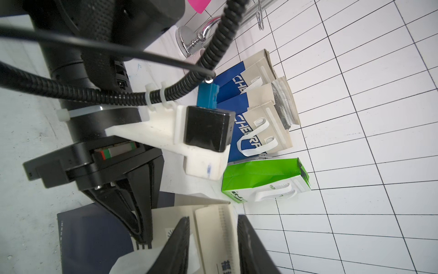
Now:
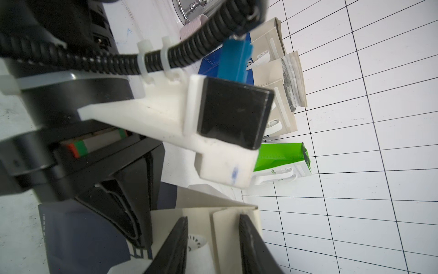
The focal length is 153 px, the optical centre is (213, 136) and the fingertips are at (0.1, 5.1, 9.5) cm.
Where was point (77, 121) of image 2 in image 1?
[104, 137]
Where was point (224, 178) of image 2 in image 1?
[202, 173]
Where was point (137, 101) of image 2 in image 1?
[144, 123]
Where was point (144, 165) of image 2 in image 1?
[148, 169]
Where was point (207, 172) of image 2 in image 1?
[190, 169]
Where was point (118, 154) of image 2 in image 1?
[129, 160]
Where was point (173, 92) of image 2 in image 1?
[168, 116]
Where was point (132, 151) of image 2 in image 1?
[139, 158]
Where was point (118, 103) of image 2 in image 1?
[131, 124]
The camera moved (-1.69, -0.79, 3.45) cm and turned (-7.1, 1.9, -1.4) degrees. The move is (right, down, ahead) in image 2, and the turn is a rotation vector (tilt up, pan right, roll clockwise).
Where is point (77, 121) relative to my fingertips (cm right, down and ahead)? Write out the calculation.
Match in image 1: (104, 137)
Lens distortion: small
With the camera's turn undone = (104, 137) rotated by (7.1, -1.9, 1.4) degrees = (95, 115)
Disparity in x = 95 - 77 = 18 px
Pixels from centre = 95 - 213 = -118 px
Depth = (focal length * move right - pixels from centre * move ahead) / disparity = (153 * (-1.69) - (-118) * 3.45) / 18 = (-258.57 - (-407.1)) / 18 = 148.53 / 18 = 8.3 cm
Right of the camera = (x - centre x) * depth / focal length = (77 - 213) * 8.3 / 153 = -7.4 cm
Down from the camera = (y - centre y) * depth / focal length = (121 - 136) * 8.3 / 153 = -0.8 cm
Offset = (right, down, depth) - fingertips = (-7.4, -0.8, 8.3) - (0.1, 5.1, 9.5) = (-7.5, -5.9, -1.2) cm
Between the fingers? no
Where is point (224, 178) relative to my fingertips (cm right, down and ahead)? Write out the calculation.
Match in image 1: (202, 173)
Lens distortion: small
With the camera's turn undone = (202, 173) rotated by (7.1, -1.9, 1.4) degrees = (197, 153)
Disparity in x = 197 - 224 = -27 px
Pixels from centre = 197 - 213 = -16 px
Depth = (focal length * move right - pixels from centre * move ahead) / disparity = (153 * (-1.69) - (-16) * 3.45) / (-27) = (-258.57 - (-55.2)) / (-27) = -203.37 / (-27) = 7.5 cm
Right of the camera ≈ 0.6 cm
Down from the camera ≈ 1.9 cm
Offset = (right, down, depth) - fingertips = (0.6, 1.9, 7.5) - (0.1, 5.1, 9.5) = (0.5, -3.2, -2.0) cm
Between the fingers? no
